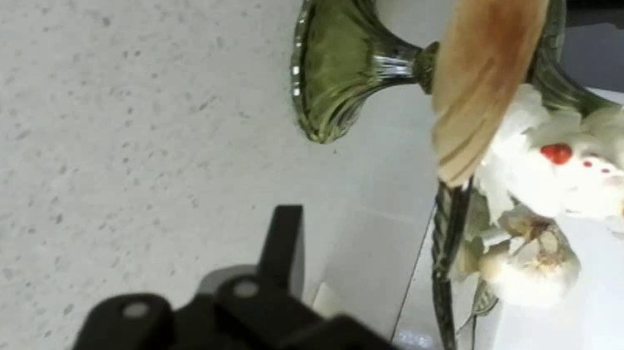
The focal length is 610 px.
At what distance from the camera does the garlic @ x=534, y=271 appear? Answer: 12.0 inches
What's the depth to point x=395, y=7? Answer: 17.9 inches
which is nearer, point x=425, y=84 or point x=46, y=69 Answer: Point x=46, y=69
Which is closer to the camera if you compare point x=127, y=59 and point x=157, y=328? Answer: Point x=157, y=328
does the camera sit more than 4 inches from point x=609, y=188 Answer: Yes
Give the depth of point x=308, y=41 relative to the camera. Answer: 12.8 inches
